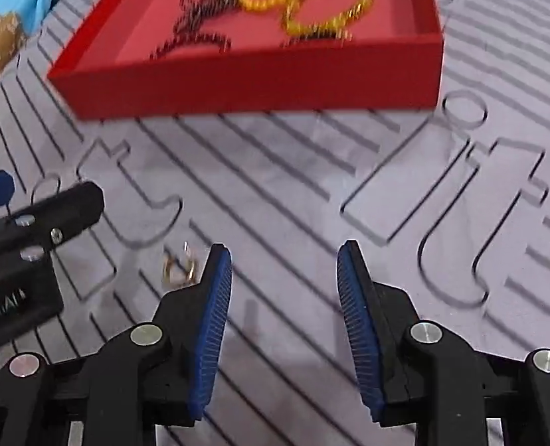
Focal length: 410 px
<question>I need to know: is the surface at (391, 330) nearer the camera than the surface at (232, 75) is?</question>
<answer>Yes.</answer>
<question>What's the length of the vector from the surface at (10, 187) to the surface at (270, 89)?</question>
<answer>approx 0.151m</answer>
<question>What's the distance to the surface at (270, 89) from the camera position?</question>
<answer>Somewhere near 0.213m.</answer>
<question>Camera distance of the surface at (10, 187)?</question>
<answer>Looks like 0.184m.</answer>
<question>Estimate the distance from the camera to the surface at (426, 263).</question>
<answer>Somewhere near 0.175m.</answer>
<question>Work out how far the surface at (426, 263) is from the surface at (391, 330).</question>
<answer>That's roughly 0.098m.</answer>
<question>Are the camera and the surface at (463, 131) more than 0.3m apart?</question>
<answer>No.</answer>
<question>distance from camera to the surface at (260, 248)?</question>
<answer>Estimated at 0.196m.</answer>
